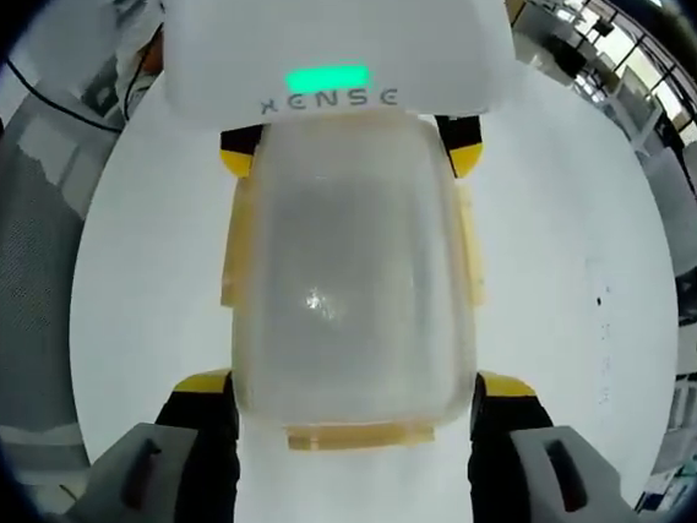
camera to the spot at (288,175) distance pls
Looks like 112 millimeters.
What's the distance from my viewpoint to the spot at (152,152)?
Roughly 198 millimeters.
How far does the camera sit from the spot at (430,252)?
Close to 108 millimeters.
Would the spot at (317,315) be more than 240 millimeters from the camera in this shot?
No.
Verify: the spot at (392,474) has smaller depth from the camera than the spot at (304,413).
No.
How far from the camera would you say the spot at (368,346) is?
Depth: 98 millimeters.
